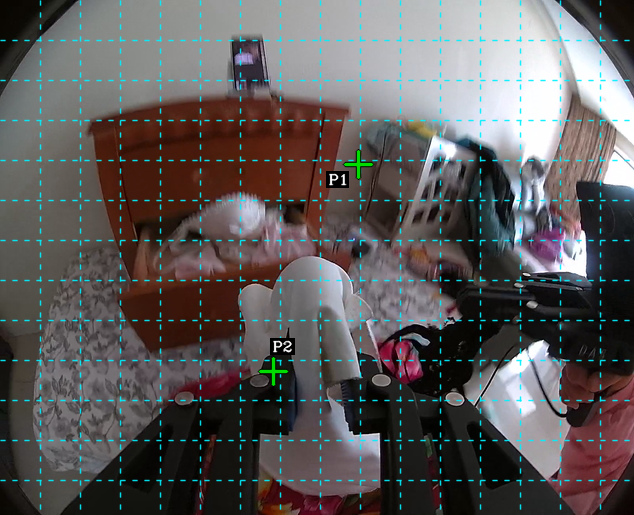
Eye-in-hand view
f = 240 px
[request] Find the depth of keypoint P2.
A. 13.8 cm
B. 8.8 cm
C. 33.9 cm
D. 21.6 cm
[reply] B
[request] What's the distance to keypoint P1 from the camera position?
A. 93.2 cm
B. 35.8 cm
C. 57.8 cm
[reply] A
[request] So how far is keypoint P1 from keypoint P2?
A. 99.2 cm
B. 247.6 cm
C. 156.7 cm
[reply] A
